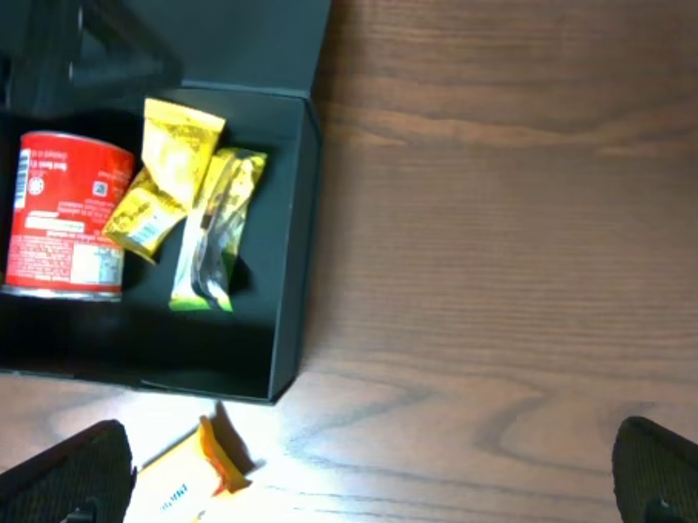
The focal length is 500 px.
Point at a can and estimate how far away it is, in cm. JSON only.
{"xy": [73, 168], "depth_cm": 30.3}
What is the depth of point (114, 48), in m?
0.25
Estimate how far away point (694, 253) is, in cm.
36.1
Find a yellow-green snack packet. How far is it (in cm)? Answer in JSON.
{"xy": [217, 217], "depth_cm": 33.0}
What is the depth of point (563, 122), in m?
0.36
